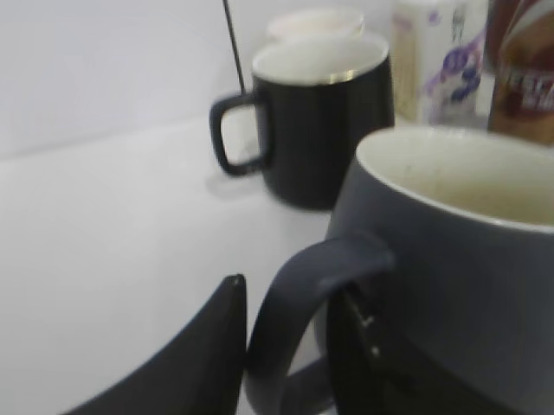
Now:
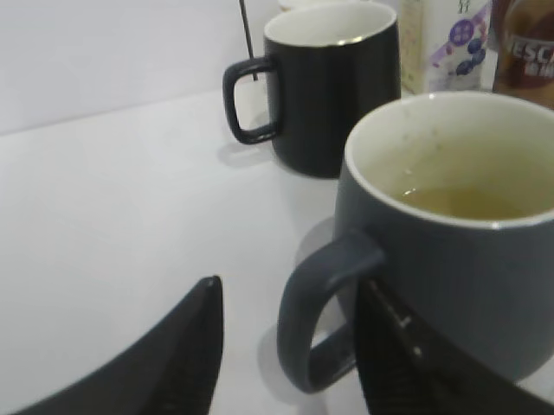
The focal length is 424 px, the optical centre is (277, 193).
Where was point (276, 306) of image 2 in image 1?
hidden
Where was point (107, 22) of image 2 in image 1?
[93, 50]
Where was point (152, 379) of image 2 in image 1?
on the gripper
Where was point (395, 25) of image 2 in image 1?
[387, 61]
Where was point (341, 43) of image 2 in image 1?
[332, 78]
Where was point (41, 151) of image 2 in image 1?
[23, 183]
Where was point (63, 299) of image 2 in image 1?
[37, 351]
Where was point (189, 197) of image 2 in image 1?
[175, 234]
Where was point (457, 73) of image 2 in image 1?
[452, 99]
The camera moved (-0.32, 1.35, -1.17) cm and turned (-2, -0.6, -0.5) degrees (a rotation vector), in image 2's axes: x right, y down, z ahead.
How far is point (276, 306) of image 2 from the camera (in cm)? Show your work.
Match in image 1: hidden, so can't triangulate
Estimated depth ~ 20.2 cm
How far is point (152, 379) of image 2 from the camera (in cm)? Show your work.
Match in image 1: it moves with the camera, so can't triangulate
Estimated depth ~ 7.1 cm
